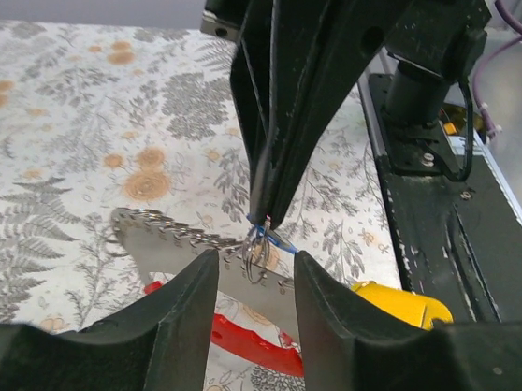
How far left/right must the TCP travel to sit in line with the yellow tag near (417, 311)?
0.071 metres to the right, approximately.
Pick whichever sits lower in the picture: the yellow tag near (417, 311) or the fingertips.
In the picture, the yellow tag near (417, 311) appears lower than the fingertips.
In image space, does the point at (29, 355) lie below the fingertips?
Yes.
